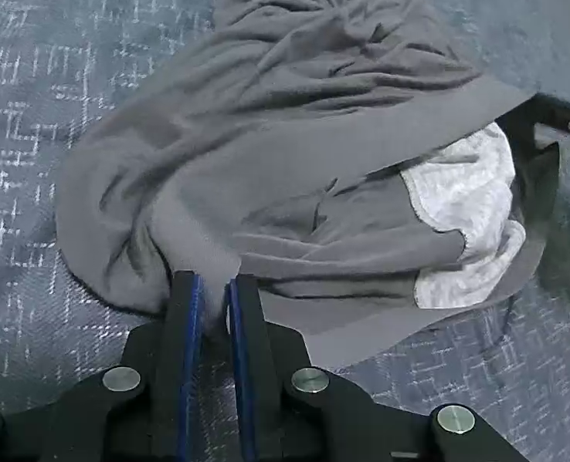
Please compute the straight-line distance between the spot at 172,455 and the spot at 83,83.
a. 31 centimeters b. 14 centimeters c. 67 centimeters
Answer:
b. 14 centimeters
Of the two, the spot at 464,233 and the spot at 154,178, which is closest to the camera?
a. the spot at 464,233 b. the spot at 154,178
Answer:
b. the spot at 154,178
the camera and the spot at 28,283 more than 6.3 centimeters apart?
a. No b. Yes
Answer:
b. Yes
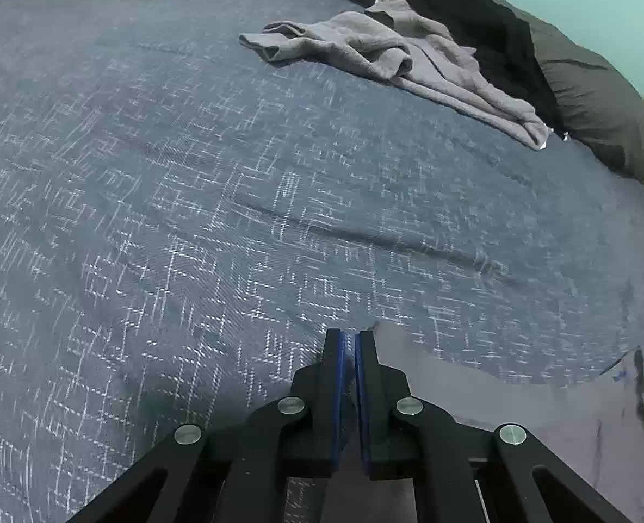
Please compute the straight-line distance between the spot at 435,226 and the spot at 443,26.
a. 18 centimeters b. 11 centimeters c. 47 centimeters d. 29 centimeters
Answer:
c. 47 centimeters
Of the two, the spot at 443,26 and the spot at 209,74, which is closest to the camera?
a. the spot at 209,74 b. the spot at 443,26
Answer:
a. the spot at 209,74
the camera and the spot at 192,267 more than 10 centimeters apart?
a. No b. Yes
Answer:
b. Yes
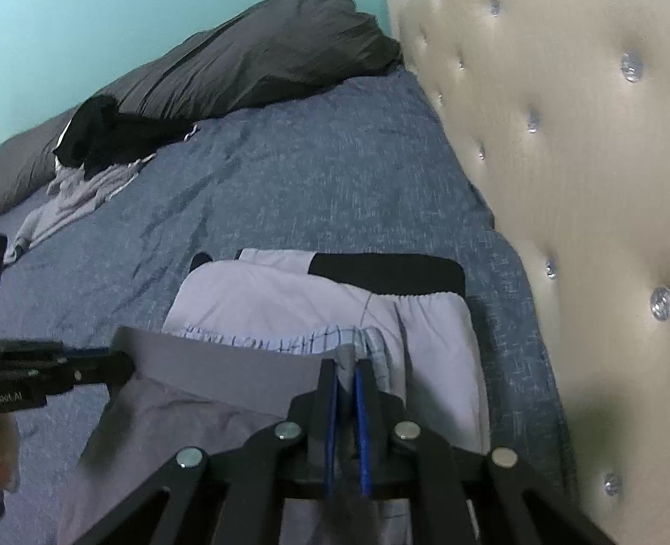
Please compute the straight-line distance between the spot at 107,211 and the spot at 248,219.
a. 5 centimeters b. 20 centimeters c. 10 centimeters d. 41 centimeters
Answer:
d. 41 centimeters
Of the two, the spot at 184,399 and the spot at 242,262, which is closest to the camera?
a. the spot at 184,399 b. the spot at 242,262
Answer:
a. the spot at 184,399
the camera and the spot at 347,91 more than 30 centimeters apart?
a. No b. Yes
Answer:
b. Yes
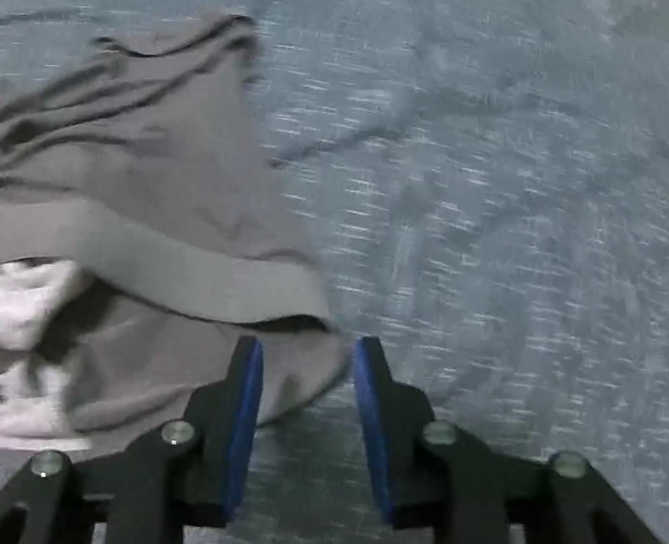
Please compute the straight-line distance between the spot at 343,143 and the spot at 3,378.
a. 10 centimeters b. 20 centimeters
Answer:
b. 20 centimeters
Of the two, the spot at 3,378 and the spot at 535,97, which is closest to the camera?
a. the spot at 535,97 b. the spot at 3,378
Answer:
b. the spot at 3,378
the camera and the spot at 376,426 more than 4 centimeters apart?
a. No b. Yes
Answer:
b. Yes
